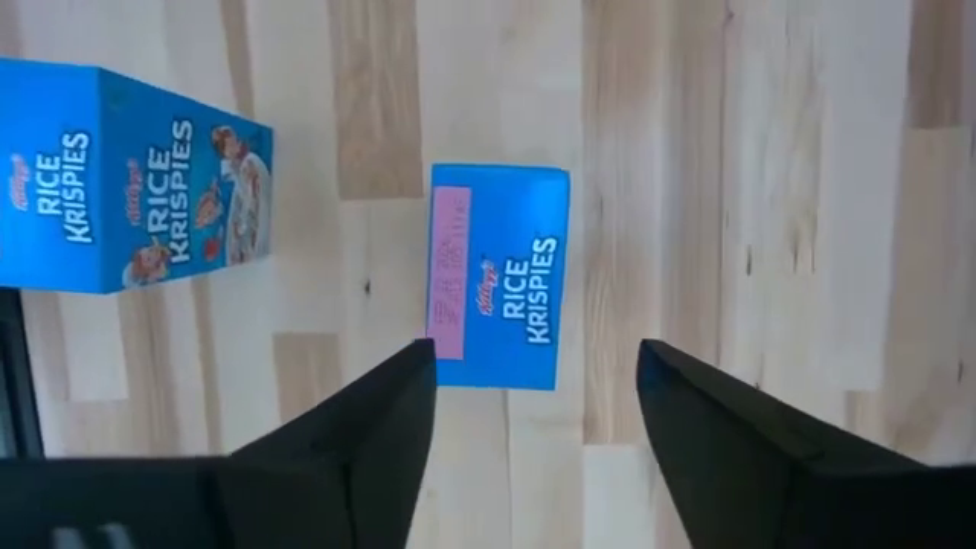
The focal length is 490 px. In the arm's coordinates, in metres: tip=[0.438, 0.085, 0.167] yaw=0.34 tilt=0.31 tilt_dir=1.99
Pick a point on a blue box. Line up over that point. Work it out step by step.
Blue box: at (500, 275)
Where the gripper would land: (531, 328)
Gap right in the image ~ -0.010 m
Gap up in the image ~ 0.017 m
Image right, in the arm's axes = (cos(yaw), sin(yaw)) = (cos(0.34), sin(0.34)) = (0.943, 0.333)
Image up, in the arm's axes = (-sin(yaw), cos(yaw)) = (-0.333, 0.943)
Move = gap right * image right + gap up * image up = -0.010 * (0.943, 0.333) + 0.017 * (-0.333, 0.943) = (-0.015, 0.013) m
Goal = tip + move = (0.438, 0.085) + (-0.015, 0.013) = (0.423, 0.098) m
Length of the move = sqrt((-0.015)**2 + 0.013**2) = 0.01985 m
Lined up before moving (within 0.02 m)? 0.01985 < 0.02, so yes
